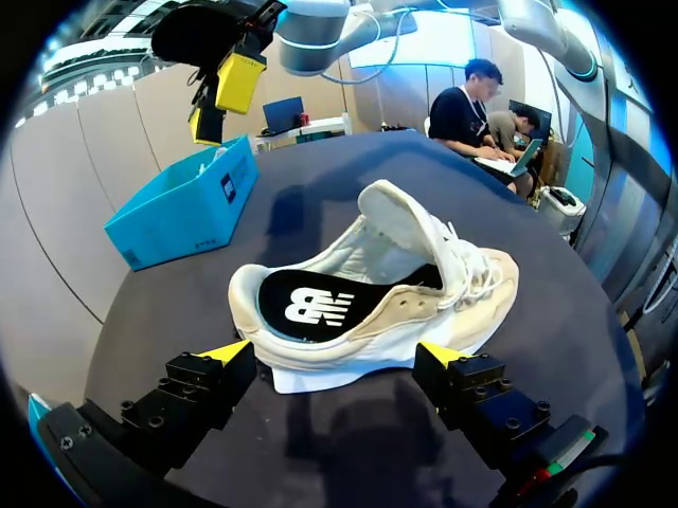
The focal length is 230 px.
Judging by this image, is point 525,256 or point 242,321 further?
point 525,256

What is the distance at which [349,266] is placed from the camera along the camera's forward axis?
0.632 feet

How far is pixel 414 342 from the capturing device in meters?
0.151

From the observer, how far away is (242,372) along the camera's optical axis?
0.274 ft

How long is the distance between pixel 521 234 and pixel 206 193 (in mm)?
550

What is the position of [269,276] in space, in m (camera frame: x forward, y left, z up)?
(0.161, 0.050, -0.013)

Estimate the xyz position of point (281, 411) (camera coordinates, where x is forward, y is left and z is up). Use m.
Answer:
(0.173, 0.053, -0.144)

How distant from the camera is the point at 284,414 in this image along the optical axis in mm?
170

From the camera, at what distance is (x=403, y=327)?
134 mm

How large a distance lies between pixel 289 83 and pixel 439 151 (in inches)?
75.94

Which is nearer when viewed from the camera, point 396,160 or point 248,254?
point 248,254

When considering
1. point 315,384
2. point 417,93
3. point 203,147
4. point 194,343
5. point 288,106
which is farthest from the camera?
point 203,147

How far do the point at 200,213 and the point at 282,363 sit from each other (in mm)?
304

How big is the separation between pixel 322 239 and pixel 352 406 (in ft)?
0.807

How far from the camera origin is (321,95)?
5.818 feet

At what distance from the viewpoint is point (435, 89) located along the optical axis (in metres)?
1.448

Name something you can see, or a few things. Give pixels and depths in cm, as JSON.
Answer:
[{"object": "black insole", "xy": [313, 307], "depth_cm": 16.1}, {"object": "shoe", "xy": [371, 287], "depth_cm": 19.2}]

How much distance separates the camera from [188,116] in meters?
1.688
